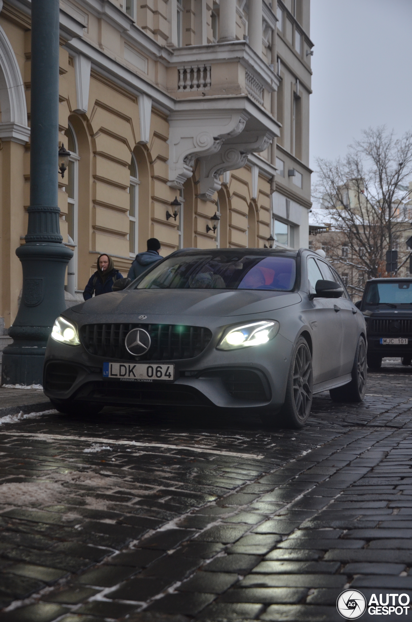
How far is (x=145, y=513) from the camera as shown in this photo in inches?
144

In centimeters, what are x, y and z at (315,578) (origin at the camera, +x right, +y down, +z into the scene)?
(37, 91, 281)

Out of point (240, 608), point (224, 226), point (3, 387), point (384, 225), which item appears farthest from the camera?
point (384, 225)

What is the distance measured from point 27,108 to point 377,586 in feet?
35.9

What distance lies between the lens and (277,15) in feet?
88.6

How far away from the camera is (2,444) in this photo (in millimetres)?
5406

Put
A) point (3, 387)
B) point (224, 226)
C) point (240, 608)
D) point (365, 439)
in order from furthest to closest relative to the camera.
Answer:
point (224, 226)
point (3, 387)
point (365, 439)
point (240, 608)

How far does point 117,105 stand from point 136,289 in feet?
30.4

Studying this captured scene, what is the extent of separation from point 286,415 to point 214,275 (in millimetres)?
1543

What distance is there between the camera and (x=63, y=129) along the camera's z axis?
1336cm

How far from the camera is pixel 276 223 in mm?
28578

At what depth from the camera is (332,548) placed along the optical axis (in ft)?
10.4

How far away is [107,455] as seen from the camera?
16.6 ft

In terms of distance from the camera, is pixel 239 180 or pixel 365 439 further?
pixel 239 180

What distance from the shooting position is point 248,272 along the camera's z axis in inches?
287

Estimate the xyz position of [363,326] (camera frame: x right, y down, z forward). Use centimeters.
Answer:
(182, 18, 952)

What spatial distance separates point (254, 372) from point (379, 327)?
10.1m

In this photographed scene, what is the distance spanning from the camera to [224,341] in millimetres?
6035

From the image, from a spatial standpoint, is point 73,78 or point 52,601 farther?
point 73,78

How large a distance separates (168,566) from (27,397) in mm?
4977

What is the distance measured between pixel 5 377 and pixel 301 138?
952 inches

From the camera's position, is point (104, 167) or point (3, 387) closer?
point (3, 387)

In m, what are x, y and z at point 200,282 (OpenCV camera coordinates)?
(-0.05, -0.25, 7.18)
